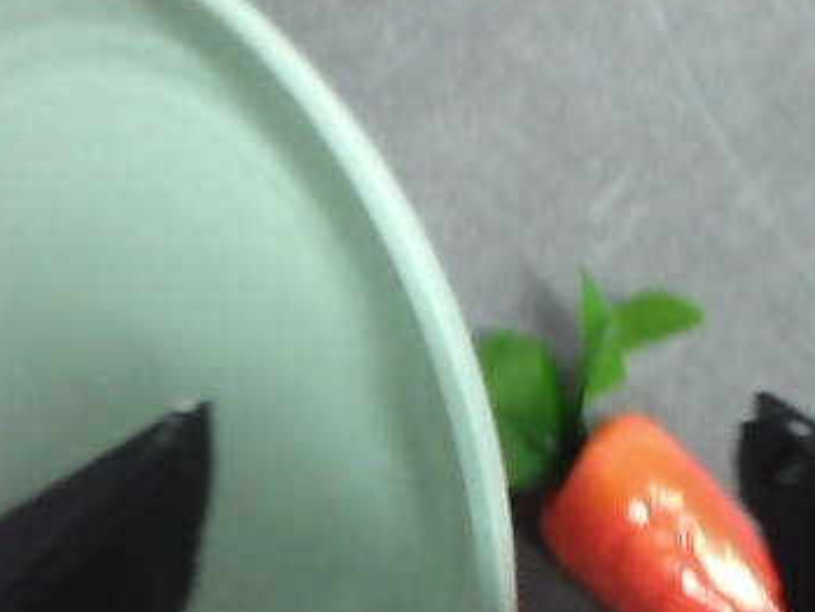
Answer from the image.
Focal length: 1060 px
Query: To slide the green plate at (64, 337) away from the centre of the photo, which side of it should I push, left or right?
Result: Right
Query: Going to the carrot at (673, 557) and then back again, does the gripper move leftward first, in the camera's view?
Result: No
